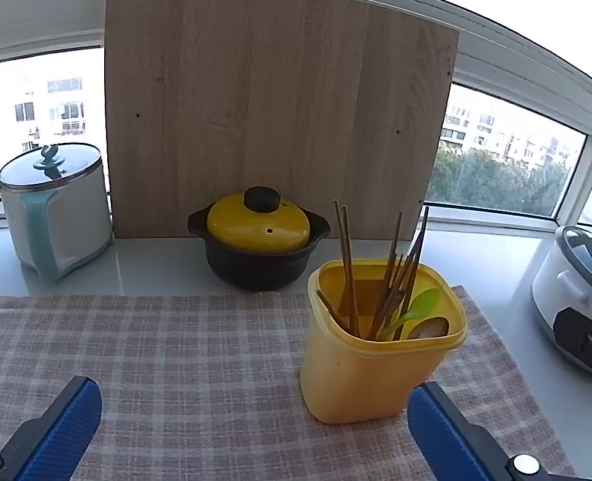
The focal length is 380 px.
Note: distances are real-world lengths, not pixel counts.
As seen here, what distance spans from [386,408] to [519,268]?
21.32 inches

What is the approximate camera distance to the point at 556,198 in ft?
3.010

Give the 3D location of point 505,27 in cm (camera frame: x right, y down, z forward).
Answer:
(45.7, -45.8, 62.1)

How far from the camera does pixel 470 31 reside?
597 millimetres

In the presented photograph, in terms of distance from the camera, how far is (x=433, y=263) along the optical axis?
26.02 inches

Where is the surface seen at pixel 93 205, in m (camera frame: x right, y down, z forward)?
(-0.291, -0.056, 0.491)

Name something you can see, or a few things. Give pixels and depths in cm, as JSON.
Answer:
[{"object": "checked cloth", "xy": [157, 380], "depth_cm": 37.0}, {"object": "yellow plastic holder", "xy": [378, 355], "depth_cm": 28.0}, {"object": "green spoon", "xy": [418, 309], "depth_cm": 37.8}, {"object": "wooden board", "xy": [274, 116], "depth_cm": 55.1}, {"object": "yellow lid", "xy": [258, 239], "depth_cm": 48.0}, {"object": "white lidded container", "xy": [56, 208], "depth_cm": 42.2}]

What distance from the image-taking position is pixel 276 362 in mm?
422

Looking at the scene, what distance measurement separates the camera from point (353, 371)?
0.979 ft

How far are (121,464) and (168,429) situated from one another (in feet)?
0.202

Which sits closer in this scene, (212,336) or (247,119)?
(212,336)

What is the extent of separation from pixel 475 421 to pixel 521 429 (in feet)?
0.247

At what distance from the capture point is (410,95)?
22.80 inches

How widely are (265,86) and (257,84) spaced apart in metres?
0.013

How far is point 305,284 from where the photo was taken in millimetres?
552

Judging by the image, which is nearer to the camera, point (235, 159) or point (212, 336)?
point (212, 336)

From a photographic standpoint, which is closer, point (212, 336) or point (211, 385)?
point (211, 385)

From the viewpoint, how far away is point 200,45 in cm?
47.2
